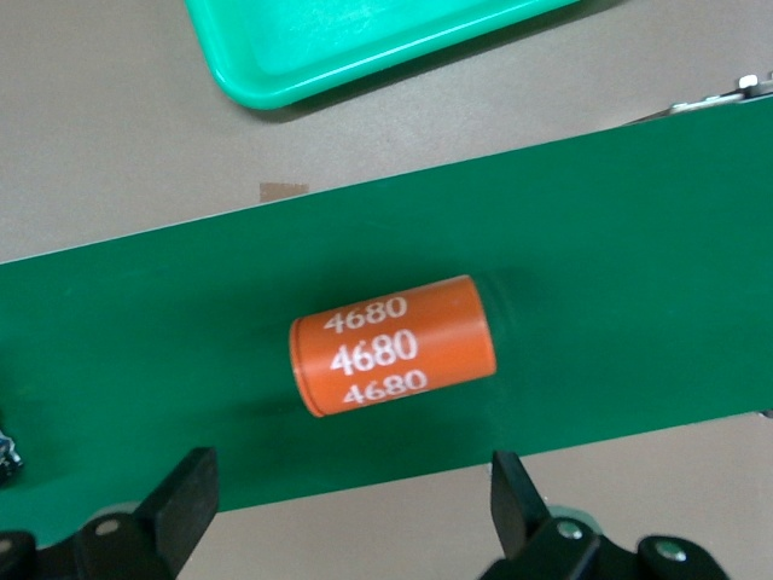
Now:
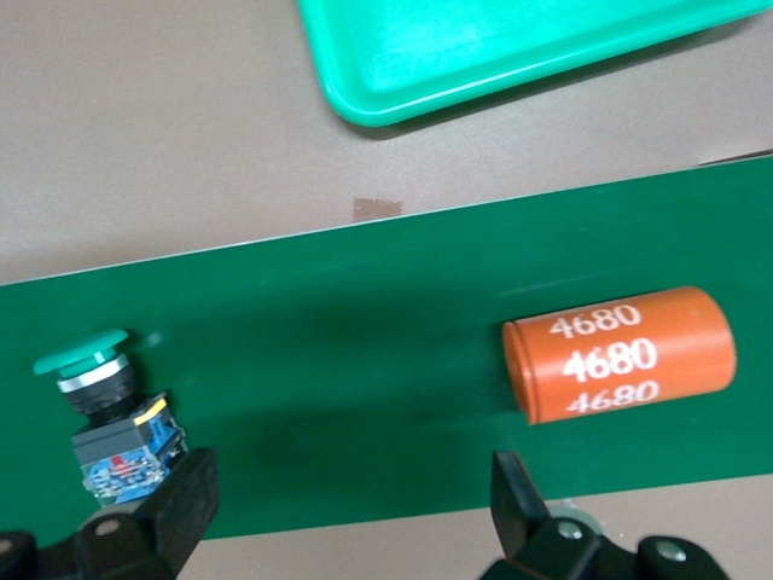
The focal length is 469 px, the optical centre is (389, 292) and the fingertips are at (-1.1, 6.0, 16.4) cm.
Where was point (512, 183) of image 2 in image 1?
[416, 160]
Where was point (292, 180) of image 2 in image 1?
[196, 168]
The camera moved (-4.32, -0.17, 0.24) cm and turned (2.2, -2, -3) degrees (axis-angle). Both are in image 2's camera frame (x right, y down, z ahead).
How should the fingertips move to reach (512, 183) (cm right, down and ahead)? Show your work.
Same point in image 1: (416, 160)
Lens distortion: small
With the camera's turn undone = (416, 160) rotated by (-2.2, 2, 3) degrees = (438, 181)
Parallax in x = 438 - 512 = -74 px
Pixels from centre = 438 - 389 = 49 px
Depth = (focal length * move right - pixels from centre * move ahead) / parallax = (469 * (-4.32) - 49 * 0.24) / (-74) = (-2026.08 - 11.76) / (-74) = -2037.84 / (-74) = 27.5 cm
Right of the camera = (x - centre x) * depth / focal length = (512 - 389) * 27.5 / 469 = 7.2 cm
Down from the camera = (y - centre y) * depth / focal length = (183 - 292) * 27.5 / 469 = -6.4 cm
From the fingertips = (right, down, depth) - fingertips = (7.2, -6.4, 27.5) - (-1.1, 6.0, 16.4) = (8.3, -12.4, 11.1) cm
Between the fingers? no
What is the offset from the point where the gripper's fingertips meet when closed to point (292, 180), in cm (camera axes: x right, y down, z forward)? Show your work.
Same point in image 1: (196, 168)
Lens distortion: small
With the camera's turn undone = (196, 168) rotated by (-2.2, 2, 3) degrees = (223, 179)
Parallax in x = 223 - 292 = -69 px
Pixels from centre = 223 - 389 = -166 px
Depth = (focal length * move right - pixels from centre * move ahead) / parallax = (469 * (-4.32) - (-166) * 0.24) / (-69) = (-2026.08 - (-39.84)) / (-69) = -1986.24 / (-69) = 28.8 cm
Right of the camera = (x - centre x) * depth / focal length = (292 - 389) * 28.8 / 469 = -6.0 cm
Down from the camera = (y - centre y) * depth / focal length = (180 - 292) * 28.8 / 469 = -6.9 cm
From the fingertips = (right, down, depth) - fingertips = (-6.0, -6.9, 28.8) - (-1.1, 6.0, 16.4) = (-4.9, -12.9, 12.4) cm
Between the fingers? no
